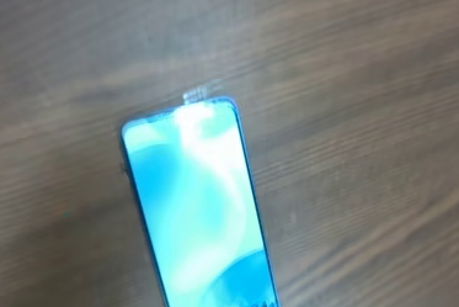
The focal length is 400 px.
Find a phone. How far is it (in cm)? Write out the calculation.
Position in the image: (183, 142)
Edge pixels: (148, 236), (257, 211)
Size in pixels = sqrt((257 - 148)^2 + (236 - 211)^2) = 112 px
Actual size ≈ 7.3 cm
Distance from the camera = focal length * actual size / size in pixels = 400 * 7.3 / 112 = 26.1 cm
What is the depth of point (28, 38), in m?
0.234
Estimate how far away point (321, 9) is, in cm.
26.2
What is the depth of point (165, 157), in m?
0.251
